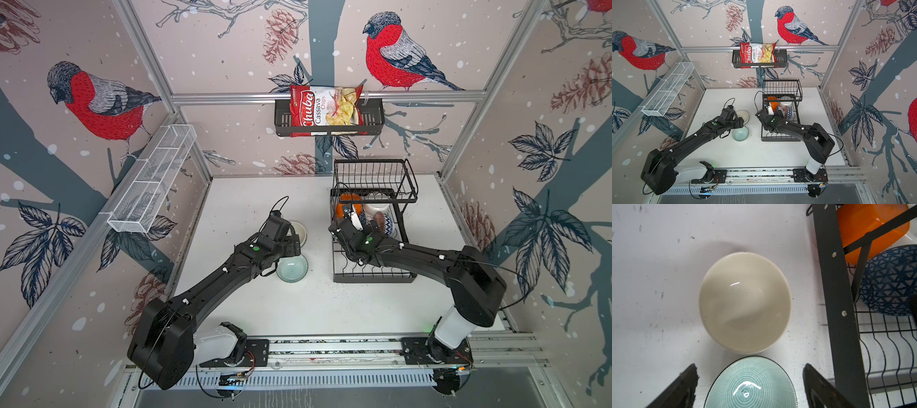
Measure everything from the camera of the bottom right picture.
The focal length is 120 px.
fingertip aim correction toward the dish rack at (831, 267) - right 5.9 inches and up 1.4 inches
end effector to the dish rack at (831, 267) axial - 6.2 inches
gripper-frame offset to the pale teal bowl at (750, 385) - right 0.1 inches, down 4.4 inches and forward 2.2 inches
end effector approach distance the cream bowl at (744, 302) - 4.9 inches
